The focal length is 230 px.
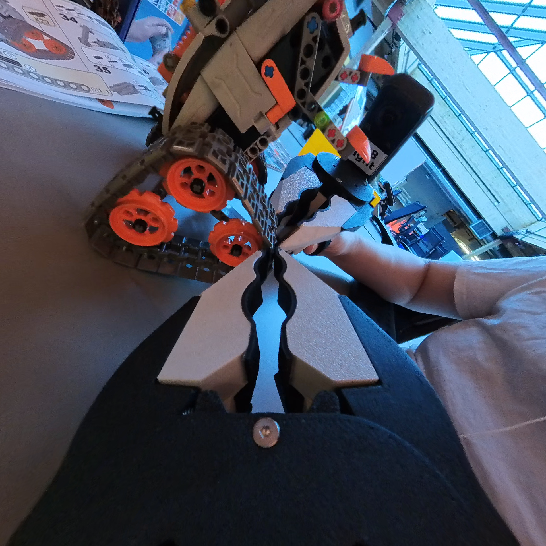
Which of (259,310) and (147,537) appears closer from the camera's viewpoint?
(147,537)

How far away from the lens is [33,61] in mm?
177

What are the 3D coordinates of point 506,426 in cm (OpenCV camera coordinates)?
(22.6, 14.8, 22.1)

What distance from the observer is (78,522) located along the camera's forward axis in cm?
3.9

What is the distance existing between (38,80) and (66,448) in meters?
0.247

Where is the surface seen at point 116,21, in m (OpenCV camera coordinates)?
(-0.182, -0.291, 0.266)

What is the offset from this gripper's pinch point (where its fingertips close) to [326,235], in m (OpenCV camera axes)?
(0.044, -0.016, 0.033)

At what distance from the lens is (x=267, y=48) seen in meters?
0.097

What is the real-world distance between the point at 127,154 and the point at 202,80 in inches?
5.29

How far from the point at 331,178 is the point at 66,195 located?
0.207 meters

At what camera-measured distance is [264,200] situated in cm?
14.1

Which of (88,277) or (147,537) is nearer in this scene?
(147,537)

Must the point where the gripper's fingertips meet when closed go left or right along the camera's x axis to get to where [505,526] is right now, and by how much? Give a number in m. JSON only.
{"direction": "right", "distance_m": 0.042}

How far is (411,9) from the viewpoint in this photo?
478.5cm

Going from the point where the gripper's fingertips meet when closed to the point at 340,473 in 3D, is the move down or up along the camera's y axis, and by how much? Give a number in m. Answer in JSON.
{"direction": "down", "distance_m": 0.053}

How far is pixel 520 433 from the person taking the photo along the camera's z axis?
0.213m

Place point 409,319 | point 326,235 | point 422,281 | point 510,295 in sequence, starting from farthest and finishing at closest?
point 409,319
point 422,281
point 510,295
point 326,235

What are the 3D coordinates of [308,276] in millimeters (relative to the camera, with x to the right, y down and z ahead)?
(17, 2, 107)

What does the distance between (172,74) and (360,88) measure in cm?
165.6

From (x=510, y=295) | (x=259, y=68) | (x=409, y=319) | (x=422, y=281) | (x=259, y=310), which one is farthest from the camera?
(x=409, y=319)

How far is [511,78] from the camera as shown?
493.8 cm

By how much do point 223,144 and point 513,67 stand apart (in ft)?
26.661

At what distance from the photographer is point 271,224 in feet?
0.484

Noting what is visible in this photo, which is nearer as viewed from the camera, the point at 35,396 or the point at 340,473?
the point at 340,473

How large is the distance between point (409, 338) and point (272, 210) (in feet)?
3.293

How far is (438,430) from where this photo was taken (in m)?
0.054

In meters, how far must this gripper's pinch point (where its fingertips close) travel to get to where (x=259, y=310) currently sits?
0.075
